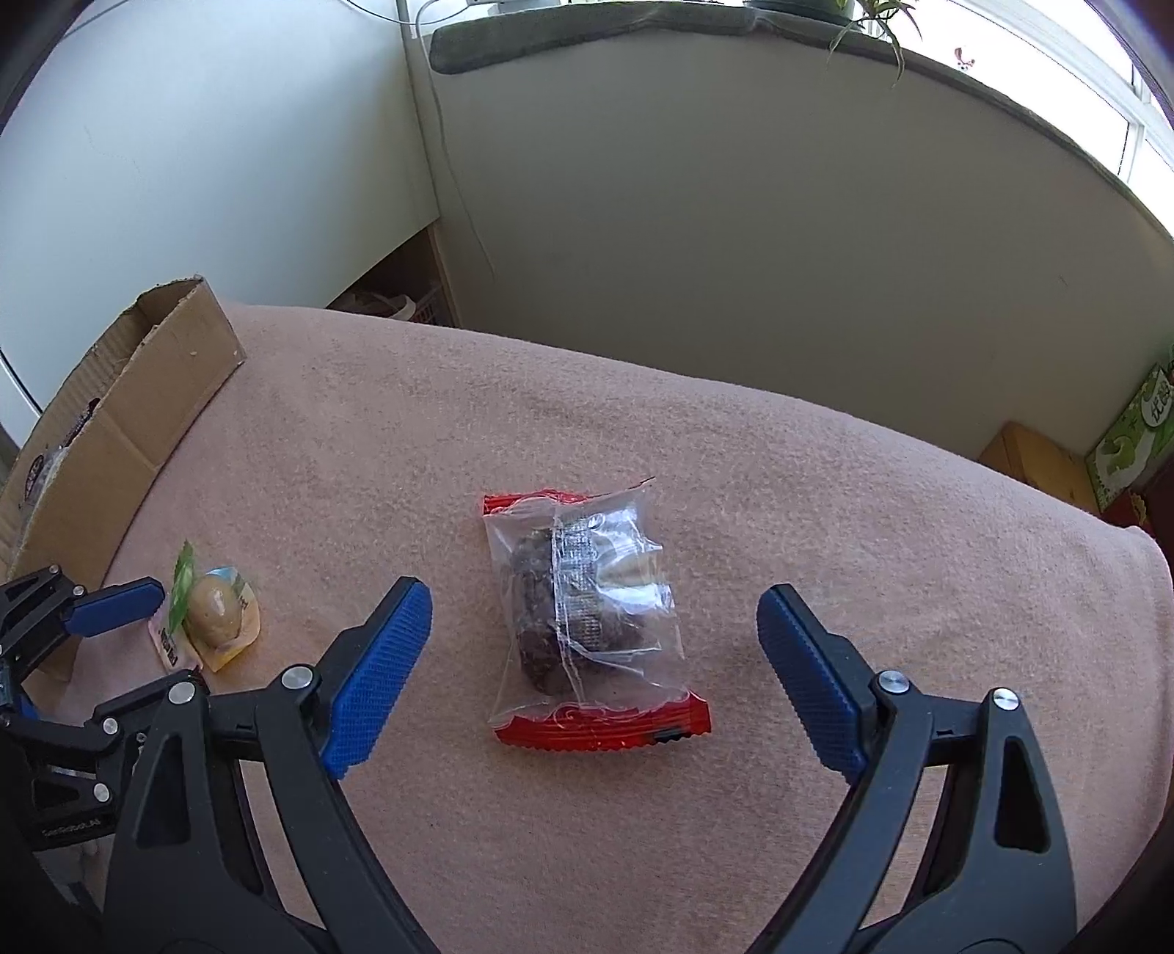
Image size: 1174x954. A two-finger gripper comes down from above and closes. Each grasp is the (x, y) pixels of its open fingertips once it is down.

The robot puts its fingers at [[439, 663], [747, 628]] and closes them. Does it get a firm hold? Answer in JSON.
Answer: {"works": true}

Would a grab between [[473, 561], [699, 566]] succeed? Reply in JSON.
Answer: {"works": true}

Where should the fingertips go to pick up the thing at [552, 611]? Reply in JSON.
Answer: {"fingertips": [[473, 619], [696, 585]]}

